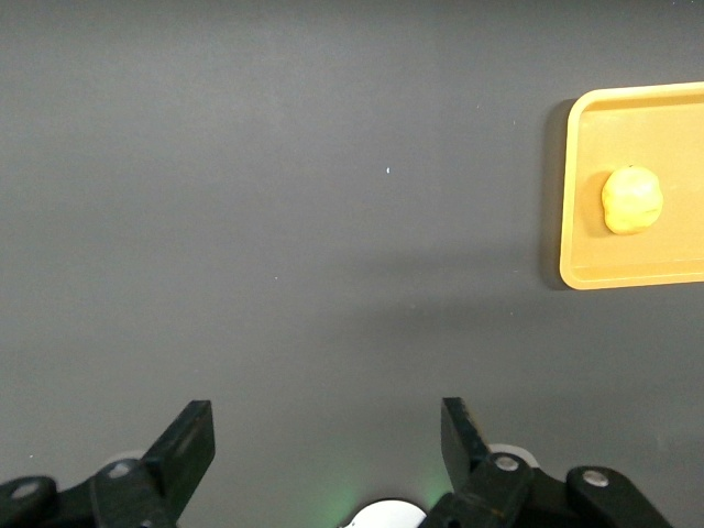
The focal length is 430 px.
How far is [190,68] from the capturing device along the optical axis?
21.38 inches

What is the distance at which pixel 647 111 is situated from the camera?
0.558m

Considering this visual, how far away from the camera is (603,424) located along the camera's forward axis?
692 millimetres

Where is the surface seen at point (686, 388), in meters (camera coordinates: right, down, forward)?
(0.531, 0.192, 0.676)

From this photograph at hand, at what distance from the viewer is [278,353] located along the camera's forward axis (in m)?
0.652

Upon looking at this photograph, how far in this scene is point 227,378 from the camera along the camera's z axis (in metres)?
0.663

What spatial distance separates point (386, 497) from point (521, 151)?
0.598 m

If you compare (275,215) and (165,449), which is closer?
(165,449)

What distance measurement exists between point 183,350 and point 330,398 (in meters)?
0.240

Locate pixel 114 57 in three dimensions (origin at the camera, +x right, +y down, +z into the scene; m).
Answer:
(-0.307, -0.269, 0.539)

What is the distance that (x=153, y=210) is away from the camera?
1.941 feet

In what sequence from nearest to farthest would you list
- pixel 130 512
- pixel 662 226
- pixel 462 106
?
pixel 130 512, pixel 462 106, pixel 662 226

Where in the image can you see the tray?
[582, 220]

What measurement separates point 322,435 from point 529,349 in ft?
1.166

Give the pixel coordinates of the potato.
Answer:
[630, 199]

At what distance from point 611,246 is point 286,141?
48.2 cm

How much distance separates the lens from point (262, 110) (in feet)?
1.829

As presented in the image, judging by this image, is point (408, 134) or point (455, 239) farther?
point (455, 239)

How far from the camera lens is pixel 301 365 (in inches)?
25.91
